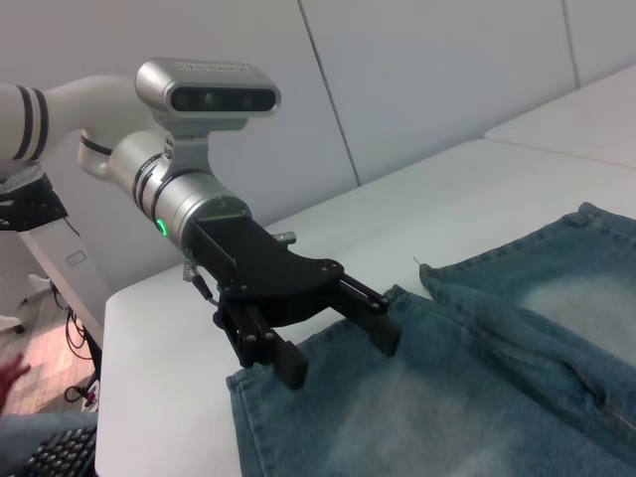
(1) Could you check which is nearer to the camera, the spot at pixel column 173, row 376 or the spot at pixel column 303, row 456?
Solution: The spot at pixel column 303, row 456
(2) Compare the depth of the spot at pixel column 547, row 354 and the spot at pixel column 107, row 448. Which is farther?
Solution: The spot at pixel column 107, row 448
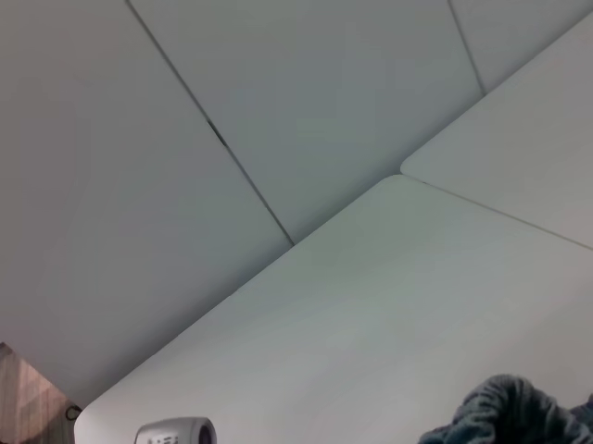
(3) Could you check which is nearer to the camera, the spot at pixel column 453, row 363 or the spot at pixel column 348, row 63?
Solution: The spot at pixel column 453, row 363
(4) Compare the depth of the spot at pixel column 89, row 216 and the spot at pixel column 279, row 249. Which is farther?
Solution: The spot at pixel column 279, row 249
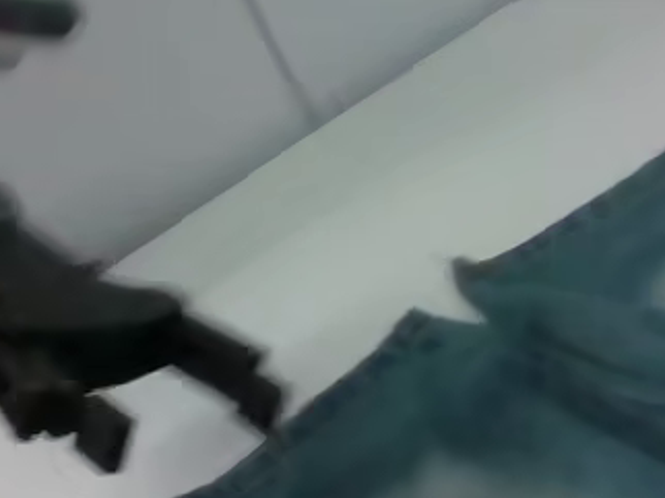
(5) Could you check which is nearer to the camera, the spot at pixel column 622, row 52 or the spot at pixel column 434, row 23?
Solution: The spot at pixel column 622, row 52
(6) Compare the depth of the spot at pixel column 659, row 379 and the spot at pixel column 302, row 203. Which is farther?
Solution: The spot at pixel column 302, row 203
